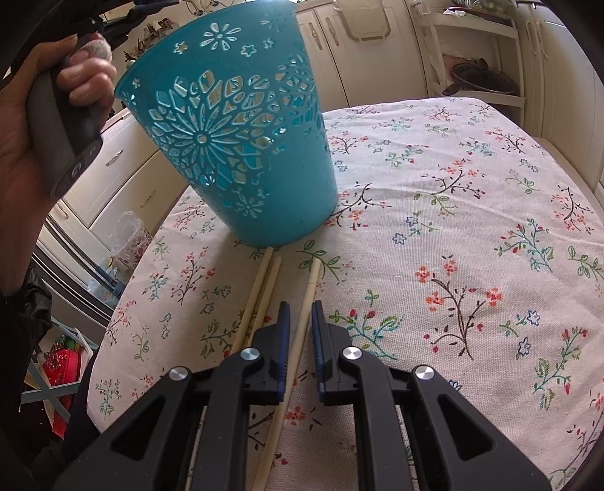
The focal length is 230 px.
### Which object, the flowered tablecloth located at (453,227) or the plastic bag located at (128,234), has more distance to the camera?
plastic bag

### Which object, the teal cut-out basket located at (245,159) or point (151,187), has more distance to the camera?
point (151,187)

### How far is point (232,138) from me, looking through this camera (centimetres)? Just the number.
10.6

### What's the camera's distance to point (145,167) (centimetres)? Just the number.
107.2

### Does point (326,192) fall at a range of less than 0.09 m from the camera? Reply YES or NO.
NO

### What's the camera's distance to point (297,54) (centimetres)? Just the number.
9.4

